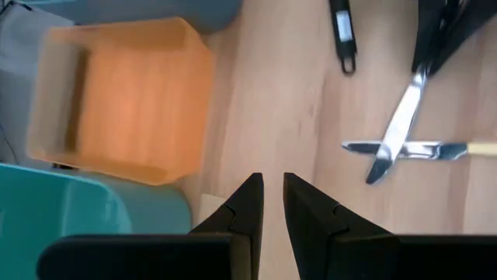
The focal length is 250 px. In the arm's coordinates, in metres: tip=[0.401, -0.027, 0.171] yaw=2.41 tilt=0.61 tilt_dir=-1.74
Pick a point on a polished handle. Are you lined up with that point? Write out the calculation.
Polished handle: at (482, 148)
Going straight down, the gripper lands at: (317, 183)
Gap right in the picture ≈ 0.148 m
Gap up in the picture ≈ 0.031 m
Picture right, in the arm's axes = (cos(yaw), sin(yaw)) = (cos(2.41), sin(2.41)) = (-0.744, 0.668)
Picture up, in the arm's axes = (-sin(yaw), cos(yaw)) = (-0.668, -0.744)
Move = gap right × picture right + gap up × picture up = 0.148 × (-0.744, 0.668) + 0.031 × (-0.668, -0.744) = (-0.131, 0.076) m
New position = tip + move = (0.401, -0.027) + (-0.131, 0.076) = (0.270, 0.049) m
Length of the move = √((-0.131)² + 0.076²) = 0.151 m
Lined up (within 0.02 m)? 0.151 ≥ 0.02, so no
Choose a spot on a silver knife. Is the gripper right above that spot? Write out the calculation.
Silver knife: at (404, 115)
Going straight down, the gripper lands at: (317, 183)
Gap right in the picture ≈ 0.089 m
Gap up in the picture ≈ 0.067 m
Picture right, in the arm's axes = (cos(yaw), sin(yaw)) = (cos(2.41), sin(2.41)) = (-0.744, 0.668)
Picture up, in the arm's axes = (-sin(yaw), cos(yaw)) = (-0.668, -0.744)
Move = gap right × picture right + gap up × picture up = 0.089 × (-0.744, 0.668) + 0.067 × (-0.668, -0.744) = (-0.111, 0.010) m
New position = tip + move = (0.401, -0.027) + (-0.111, 0.010) = (0.290, -0.017) m
Length of the move = √((-0.111)² + 0.010²) = 0.111 m
Lined up (within 0.02 m)? 0.111 ≥ 0.02, so no
